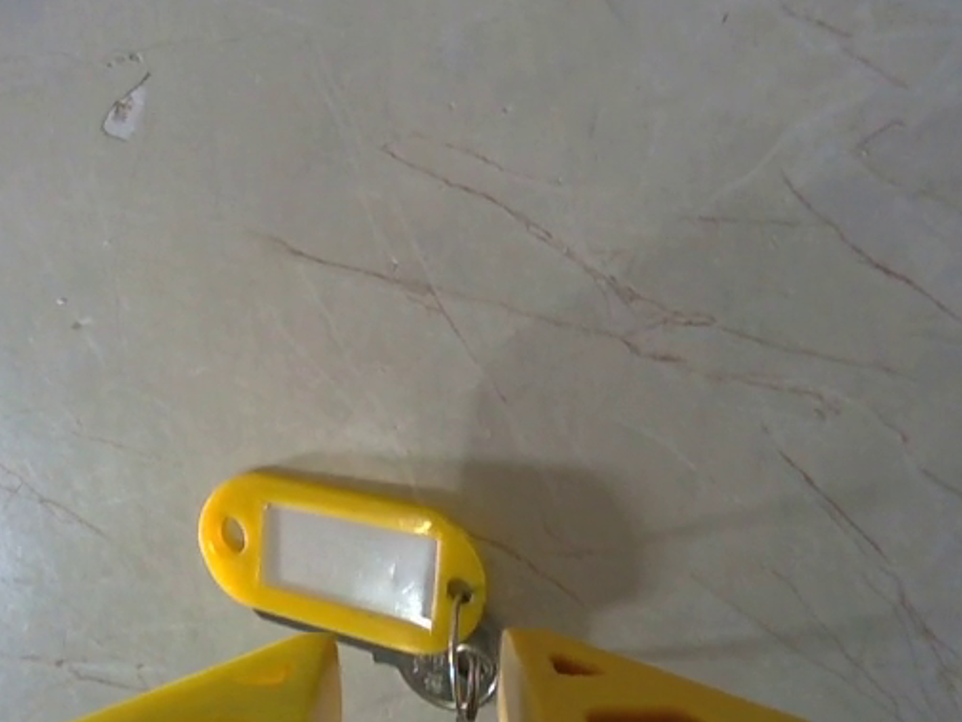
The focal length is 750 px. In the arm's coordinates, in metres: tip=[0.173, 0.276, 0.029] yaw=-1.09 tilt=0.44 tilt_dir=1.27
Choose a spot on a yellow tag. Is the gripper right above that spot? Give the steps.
Yellow tag: at (352, 564)
Where the gripper would land: (457, 609)
Error right in the image ≈ -0.018 m
Error up in the image ≈ 0.005 m
Image right, in the arm's axes = (cos(yaw), sin(yaw)) = (cos(-1.09), sin(-1.09)) = (0.462, -0.887)
Image up, in the arm's axes = (-sin(yaw), cos(yaw)) = (0.887, 0.462)
Move = error right × image right + error up × image up = -0.018 × (0.462, -0.887) + 0.005 × (0.887, 0.462) = (-0.004, 0.018) m
Goal = tip + move = (0.173, 0.276) + (-0.004, 0.018) = (0.169, 0.294) m
Distance to move = √((-0.004)² + 0.018²) = 0.018 m
Lined up (within 0.02 m)? 0.018 < 0.02, so yes
